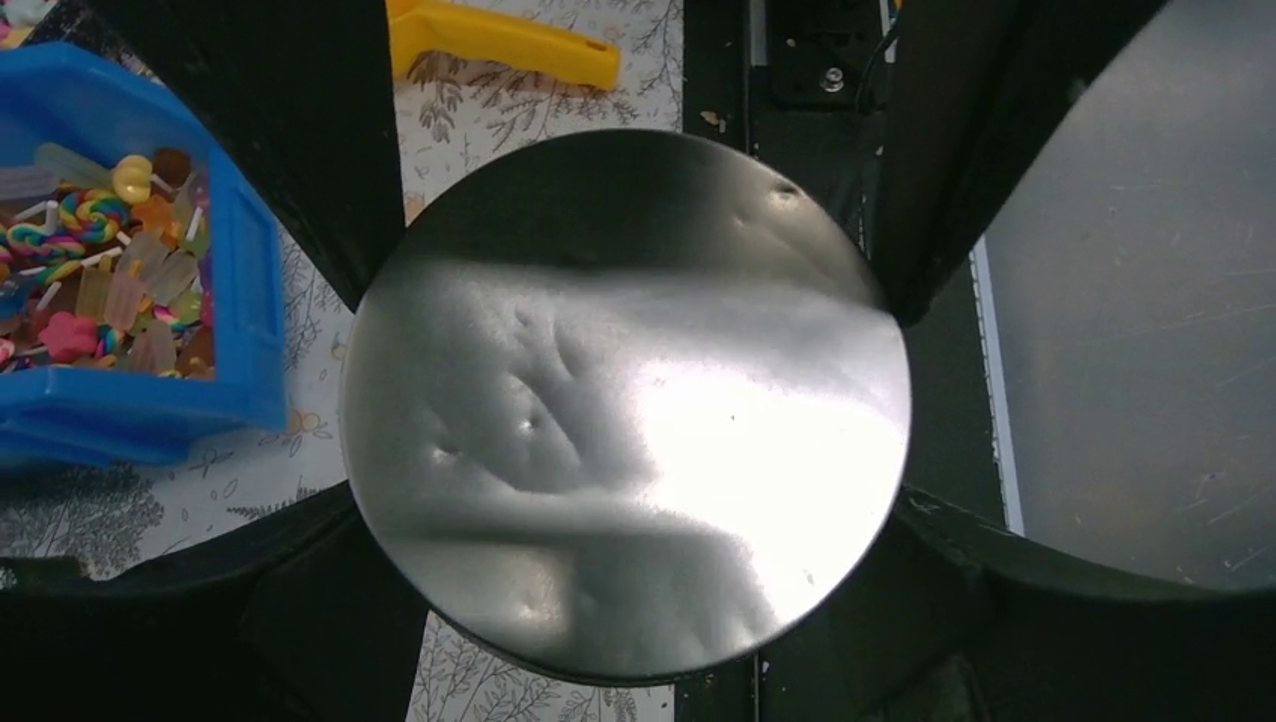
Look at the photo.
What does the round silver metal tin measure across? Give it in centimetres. 7.9
